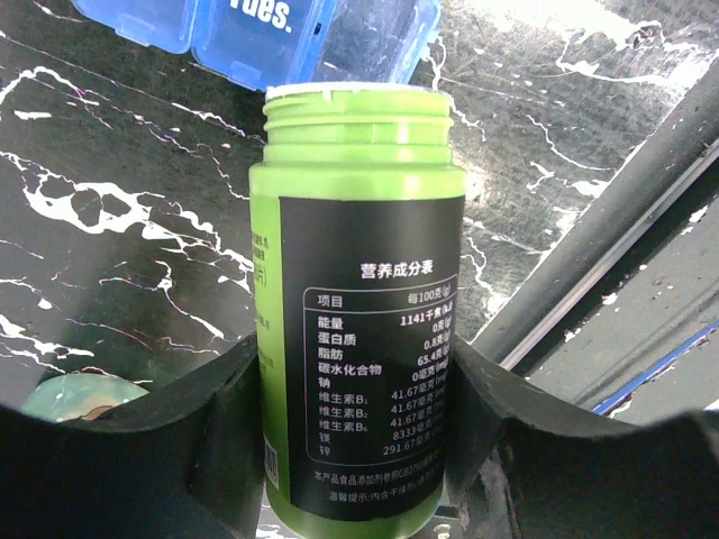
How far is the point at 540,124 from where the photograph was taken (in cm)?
15.2

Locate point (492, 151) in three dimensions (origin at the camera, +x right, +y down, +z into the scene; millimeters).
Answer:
(47, -44, 157)

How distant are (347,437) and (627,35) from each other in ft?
0.475

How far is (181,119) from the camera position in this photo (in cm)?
14.6

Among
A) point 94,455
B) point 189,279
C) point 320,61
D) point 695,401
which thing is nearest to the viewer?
point 94,455

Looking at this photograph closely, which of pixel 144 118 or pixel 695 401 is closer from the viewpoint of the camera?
pixel 144 118

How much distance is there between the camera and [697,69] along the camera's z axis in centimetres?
14.2

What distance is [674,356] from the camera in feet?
0.753

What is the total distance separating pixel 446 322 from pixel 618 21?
0.111 m

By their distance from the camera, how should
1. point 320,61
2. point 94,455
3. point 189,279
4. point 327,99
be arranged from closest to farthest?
point 94,455, point 327,99, point 320,61, point 189,279

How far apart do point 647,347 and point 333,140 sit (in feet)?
0.729

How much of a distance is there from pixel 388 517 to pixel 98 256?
0.504ft

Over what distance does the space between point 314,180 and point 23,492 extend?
0.208 feet

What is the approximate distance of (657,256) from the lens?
0.190 metres

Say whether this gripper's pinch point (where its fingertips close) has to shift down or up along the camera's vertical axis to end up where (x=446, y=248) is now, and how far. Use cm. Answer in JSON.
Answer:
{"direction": "up", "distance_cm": 2.5}

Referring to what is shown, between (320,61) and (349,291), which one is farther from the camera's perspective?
(320,61)

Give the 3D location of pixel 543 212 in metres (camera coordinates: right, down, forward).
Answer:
(0.073, -0.024, 0.175)

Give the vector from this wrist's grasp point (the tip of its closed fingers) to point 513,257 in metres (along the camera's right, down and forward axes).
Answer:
(0.068, -0.026, 0.040)

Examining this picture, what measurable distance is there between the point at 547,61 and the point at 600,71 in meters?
0.019

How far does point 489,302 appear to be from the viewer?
0.205 m

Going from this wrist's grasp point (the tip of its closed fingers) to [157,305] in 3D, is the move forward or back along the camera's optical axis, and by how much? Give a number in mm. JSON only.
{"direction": "forward", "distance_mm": 49}

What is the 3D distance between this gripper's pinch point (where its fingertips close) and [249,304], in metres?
0.071

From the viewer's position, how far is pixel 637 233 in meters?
0.200

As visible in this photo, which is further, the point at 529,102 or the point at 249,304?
the point at 249,304

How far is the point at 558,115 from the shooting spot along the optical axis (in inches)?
5.91

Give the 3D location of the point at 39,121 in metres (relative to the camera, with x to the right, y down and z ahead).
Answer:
(-0.107, -0.051, 0.144)

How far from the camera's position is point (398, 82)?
0.131 meters
